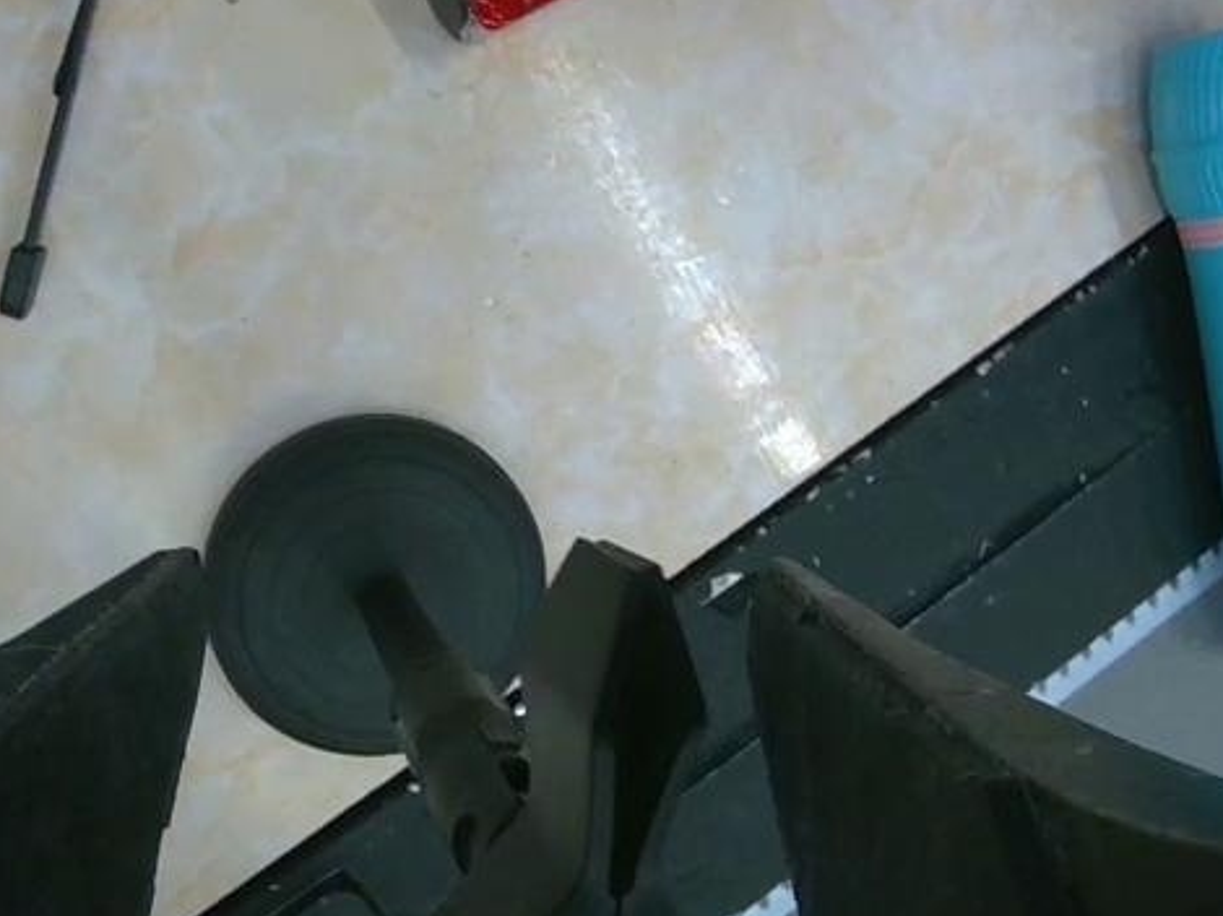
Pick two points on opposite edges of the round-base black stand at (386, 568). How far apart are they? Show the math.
Actual size ≈ 10.8 cm
Endpoints: (221, 667), (516, 491)
Size in pixels = √((516 - 221)² + (667 - 491)²) = 344 px
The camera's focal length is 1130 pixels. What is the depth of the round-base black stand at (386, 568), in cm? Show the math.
Distance = focal length · actual size / size in pixels = 1130 · 10.8 / 344 = 35.5 cm
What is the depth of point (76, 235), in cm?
33.5
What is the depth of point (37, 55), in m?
0.33
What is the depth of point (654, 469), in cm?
38.2
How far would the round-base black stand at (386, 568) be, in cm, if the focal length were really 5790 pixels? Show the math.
Distance = focal length · actual size / size in pixels = 5790 · 10.8 / 344 = 181.8 cm
